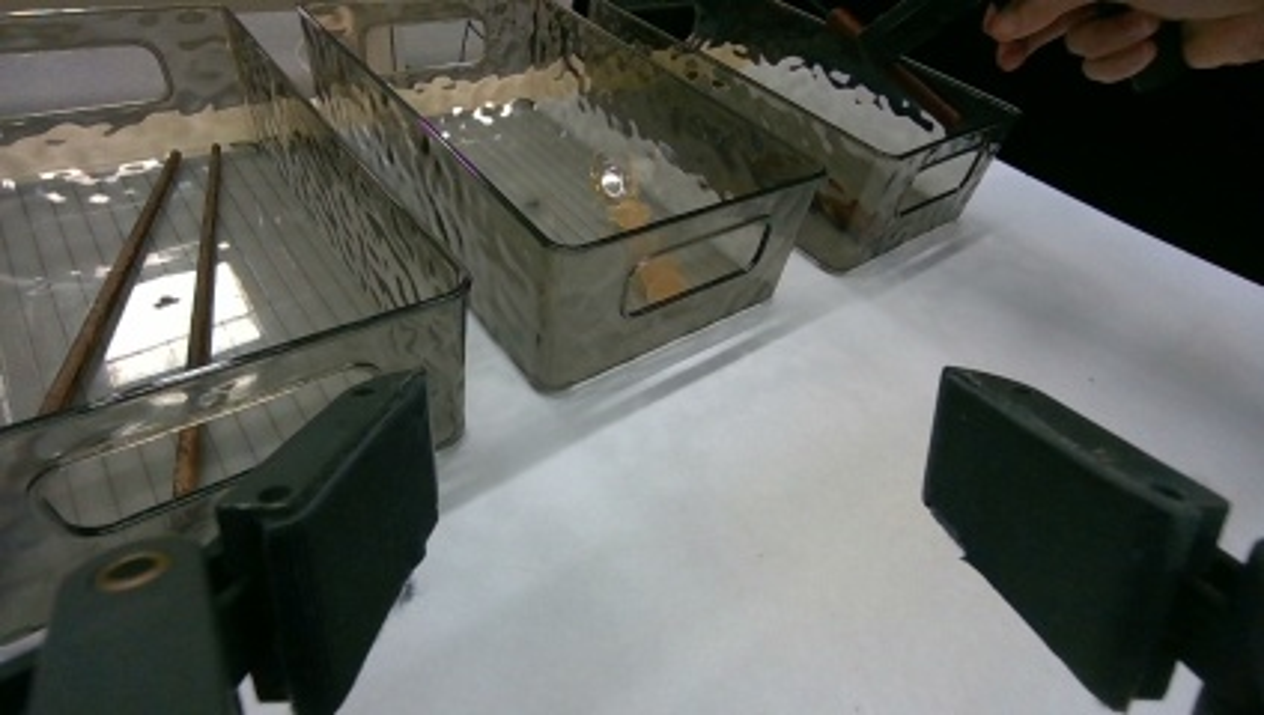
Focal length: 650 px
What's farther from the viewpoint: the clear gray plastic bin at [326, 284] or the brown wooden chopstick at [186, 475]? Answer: The clear gray plastic bin.
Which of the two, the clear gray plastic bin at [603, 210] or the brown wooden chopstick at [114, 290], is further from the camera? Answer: The clear gray plastic bin.
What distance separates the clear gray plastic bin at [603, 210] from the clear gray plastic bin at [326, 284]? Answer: About 160 millimeters.
